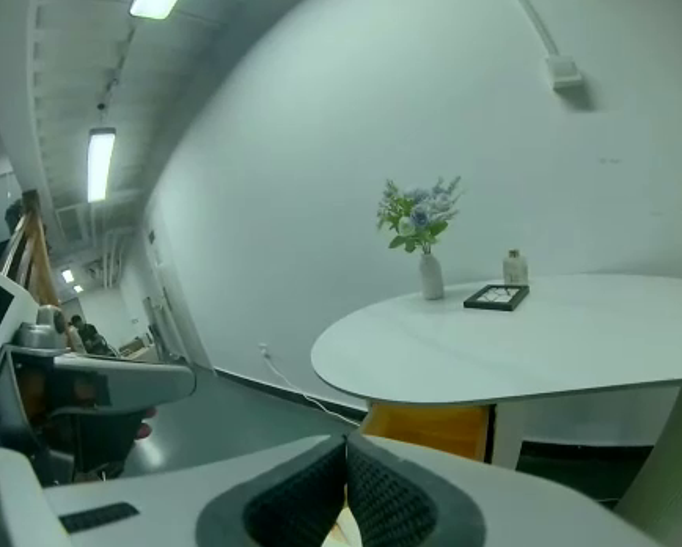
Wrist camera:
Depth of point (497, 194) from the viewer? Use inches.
Approx. 25.2 in.
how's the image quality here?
a bit soft, with a greenish tint
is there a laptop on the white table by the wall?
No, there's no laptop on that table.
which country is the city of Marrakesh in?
Marrakesh is in Morocco.
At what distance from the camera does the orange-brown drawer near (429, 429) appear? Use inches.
Approx. 16.0 in.
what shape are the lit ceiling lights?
long rectangles
